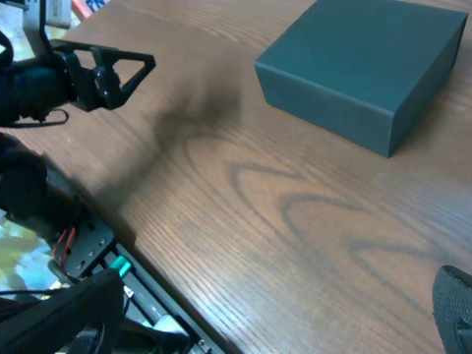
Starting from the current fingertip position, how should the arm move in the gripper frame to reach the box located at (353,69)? right 0.092 m; up 0.029 m; forward 0.322 m
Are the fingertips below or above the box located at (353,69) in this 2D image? below
